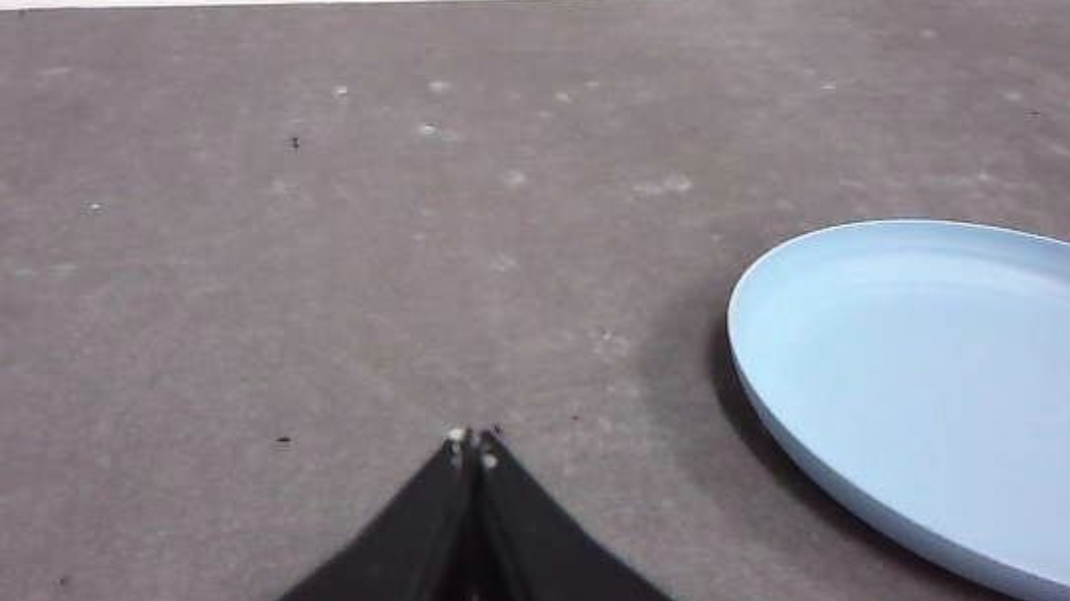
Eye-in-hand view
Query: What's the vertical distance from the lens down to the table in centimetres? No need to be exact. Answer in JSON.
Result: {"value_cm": 21}
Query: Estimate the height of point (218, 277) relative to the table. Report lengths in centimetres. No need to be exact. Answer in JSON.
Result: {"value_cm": 0}
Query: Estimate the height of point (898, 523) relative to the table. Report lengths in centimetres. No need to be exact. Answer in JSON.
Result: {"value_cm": 2}
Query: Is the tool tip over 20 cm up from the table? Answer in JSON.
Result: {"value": false}
